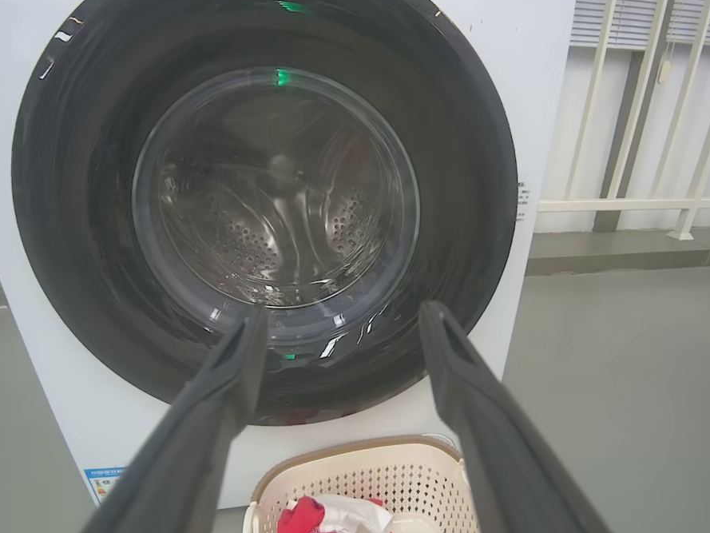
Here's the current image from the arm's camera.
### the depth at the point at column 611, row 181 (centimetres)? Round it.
144 centimetres

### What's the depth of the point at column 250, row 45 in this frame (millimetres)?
320 millimetres

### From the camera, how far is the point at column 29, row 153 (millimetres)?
314 millimetres

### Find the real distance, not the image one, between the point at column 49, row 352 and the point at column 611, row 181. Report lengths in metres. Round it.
1.70 metres

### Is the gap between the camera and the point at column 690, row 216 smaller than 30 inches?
no

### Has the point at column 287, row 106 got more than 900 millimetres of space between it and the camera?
no

